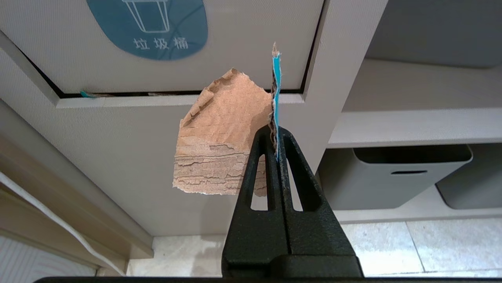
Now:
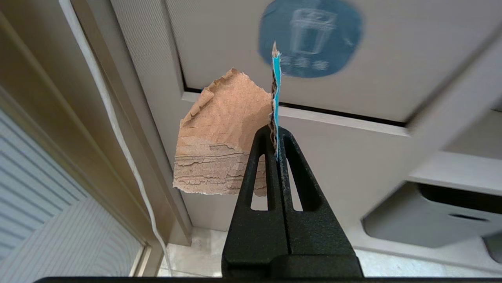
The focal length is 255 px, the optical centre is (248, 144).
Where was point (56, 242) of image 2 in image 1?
out of view
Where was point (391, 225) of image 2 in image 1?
[346, 195]
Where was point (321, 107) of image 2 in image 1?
hidden
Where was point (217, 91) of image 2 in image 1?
moved
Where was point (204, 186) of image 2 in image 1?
moved
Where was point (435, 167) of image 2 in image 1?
[360, 130]
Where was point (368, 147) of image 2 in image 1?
hidden
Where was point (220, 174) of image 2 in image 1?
moved
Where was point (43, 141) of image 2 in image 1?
out of view
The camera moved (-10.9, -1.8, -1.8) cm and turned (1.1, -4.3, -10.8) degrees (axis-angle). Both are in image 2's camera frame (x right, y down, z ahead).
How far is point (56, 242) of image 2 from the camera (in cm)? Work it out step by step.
Same point in image 1: out of view, so can't triangulate
Estimated depth ≈ 37.3 cm
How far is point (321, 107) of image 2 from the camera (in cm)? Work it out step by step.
Same point in image 1: hidden, so can't triangulate
Estimated depth ≈ 33.8 cm
